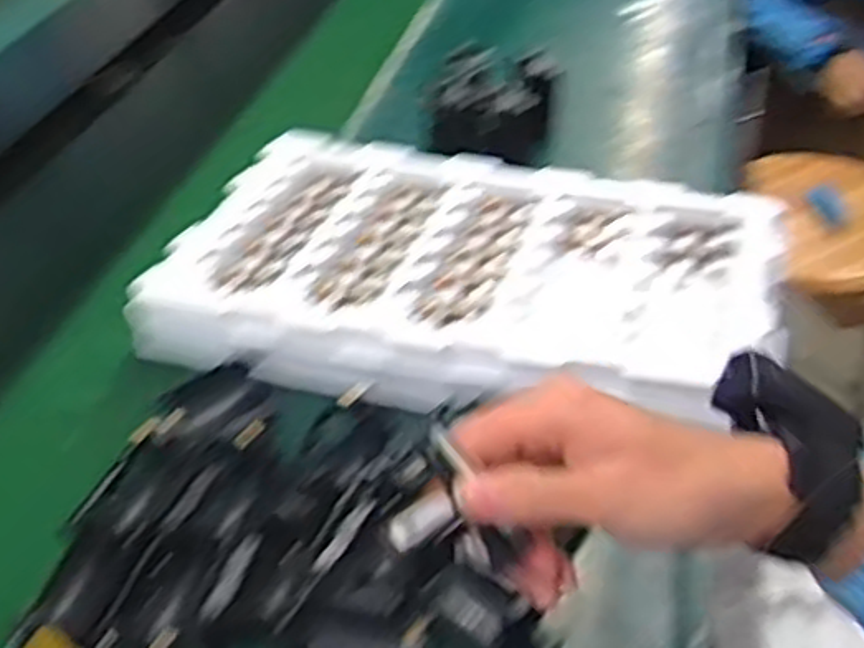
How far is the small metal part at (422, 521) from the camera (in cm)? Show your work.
Endpoints: (390, 542), (451, 500)
Physical size ≈ 3.1 cm
Size in pixels = √((451 − 390)² + (542 − 500)²) = 74 px
Focal length ≈ 1000 px
Distance from the camera = focal length × physical size / size in pixels = 1000 × 3.1 / 74 = 41.9 cm
